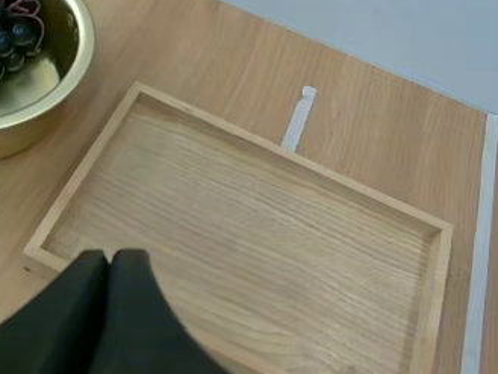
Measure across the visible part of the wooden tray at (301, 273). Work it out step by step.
Physical size ≈ 25.9 cm
Edges: (70, 180), (435, 347)
Size in pixels = √((435 - 70)² + (347 - 180)²) = 401 px
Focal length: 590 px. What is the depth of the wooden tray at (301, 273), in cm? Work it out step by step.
Distance = focal length · physical size / size in pixels = 590 · 25.9 / 401 = 38.1 cm
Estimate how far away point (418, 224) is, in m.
0.427
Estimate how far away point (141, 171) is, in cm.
42.7
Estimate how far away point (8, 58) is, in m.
0.429
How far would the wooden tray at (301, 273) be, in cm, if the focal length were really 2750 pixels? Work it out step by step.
Distance = focal length · physical size / size in pixels = 2750 · 25.9 / 401 = 177.6 cm
